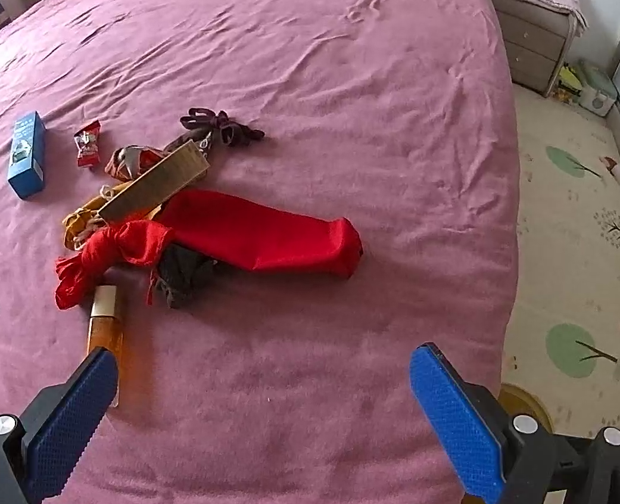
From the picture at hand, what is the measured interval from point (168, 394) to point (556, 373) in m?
0.957

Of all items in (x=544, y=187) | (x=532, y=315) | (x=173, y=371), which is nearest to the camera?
(x=173, y=371)

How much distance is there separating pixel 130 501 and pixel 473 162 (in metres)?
0.543

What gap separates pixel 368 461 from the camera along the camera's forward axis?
0.893 ft

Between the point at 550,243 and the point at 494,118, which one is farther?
the point at 550,243

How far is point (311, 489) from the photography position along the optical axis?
25.9cm

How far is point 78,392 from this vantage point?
0.080m

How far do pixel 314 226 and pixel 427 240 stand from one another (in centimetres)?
12.5

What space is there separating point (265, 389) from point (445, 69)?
573 mm

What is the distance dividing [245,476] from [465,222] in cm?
34.5

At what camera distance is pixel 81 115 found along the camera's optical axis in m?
0.516

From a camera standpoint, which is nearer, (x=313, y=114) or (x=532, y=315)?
(x=313, y=114)

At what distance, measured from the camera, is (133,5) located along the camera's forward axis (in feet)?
2.610

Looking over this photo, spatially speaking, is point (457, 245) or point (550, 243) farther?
point (550, 243)

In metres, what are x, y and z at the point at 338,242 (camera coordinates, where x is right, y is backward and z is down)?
(0.025, -0.314, -0.008)

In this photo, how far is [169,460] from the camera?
0.261m

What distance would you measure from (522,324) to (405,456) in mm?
761

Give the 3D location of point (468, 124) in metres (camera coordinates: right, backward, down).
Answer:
(0.237, -0.480, -0.184)

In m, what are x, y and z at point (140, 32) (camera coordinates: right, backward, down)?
(-0.378, -0.672, -0.514)

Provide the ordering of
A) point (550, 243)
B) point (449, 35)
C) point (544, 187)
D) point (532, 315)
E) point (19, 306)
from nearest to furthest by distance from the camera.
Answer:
point (19, 306) < point (449, 35) < point (532, 315) < point (550, 243) < point (544, 187)

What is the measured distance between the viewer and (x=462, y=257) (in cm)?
37.6

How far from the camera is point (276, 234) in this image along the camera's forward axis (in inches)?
14.18

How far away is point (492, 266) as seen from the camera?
14.77 inches
